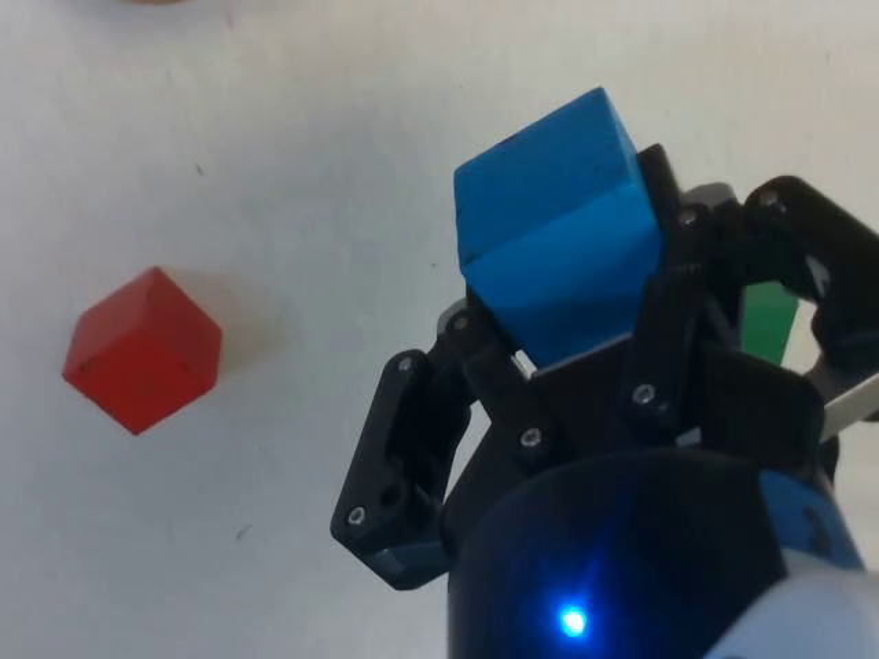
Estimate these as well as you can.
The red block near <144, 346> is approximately 7 cm in width.
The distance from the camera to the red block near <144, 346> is 38 cm.
